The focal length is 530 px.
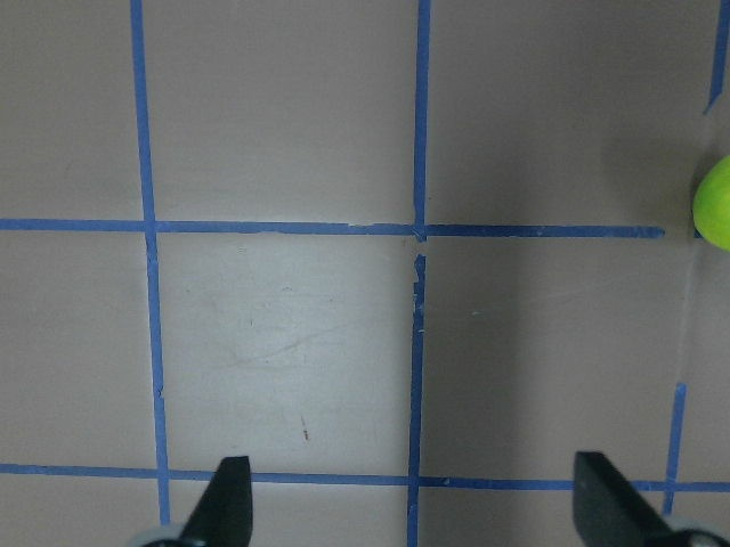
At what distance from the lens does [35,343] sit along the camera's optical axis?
0.486m

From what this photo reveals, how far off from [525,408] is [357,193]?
0.812 feet

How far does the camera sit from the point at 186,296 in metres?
0.475

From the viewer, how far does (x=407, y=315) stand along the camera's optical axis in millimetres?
472

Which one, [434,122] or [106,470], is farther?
[106,470]

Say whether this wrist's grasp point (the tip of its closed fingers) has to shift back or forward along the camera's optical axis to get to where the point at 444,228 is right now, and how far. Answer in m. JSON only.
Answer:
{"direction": "forward", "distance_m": 0.298}

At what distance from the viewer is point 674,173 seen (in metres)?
0.444

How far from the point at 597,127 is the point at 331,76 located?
0.737 ft

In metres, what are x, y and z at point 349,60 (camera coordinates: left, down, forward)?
(0.015, -0.177, 0.436)

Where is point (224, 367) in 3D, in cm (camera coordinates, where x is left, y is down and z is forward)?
(13.2, 8.4, 48.6)

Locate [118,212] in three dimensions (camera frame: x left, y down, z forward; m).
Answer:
(0.219, -0.055, 0.463)

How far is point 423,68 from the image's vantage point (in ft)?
1.429

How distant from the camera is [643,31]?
426mm

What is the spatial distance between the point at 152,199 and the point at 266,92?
0.446ft

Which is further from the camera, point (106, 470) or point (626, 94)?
point (106, 470)

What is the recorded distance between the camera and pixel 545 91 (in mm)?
436

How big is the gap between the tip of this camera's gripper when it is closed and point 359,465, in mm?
360

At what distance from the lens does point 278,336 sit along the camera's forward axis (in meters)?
0.479

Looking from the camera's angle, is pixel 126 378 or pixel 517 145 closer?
pixel 517 145

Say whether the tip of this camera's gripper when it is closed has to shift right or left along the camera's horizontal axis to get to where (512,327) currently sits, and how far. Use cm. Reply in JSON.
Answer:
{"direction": "right", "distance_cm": 11.6}

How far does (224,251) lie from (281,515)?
10.25 inches

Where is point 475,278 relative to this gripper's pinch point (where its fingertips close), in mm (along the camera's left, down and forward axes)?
(-82, -55, 304)

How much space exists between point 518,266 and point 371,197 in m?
0.141

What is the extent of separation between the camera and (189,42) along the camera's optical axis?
43.7 centimetres

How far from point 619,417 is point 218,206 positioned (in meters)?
0.407
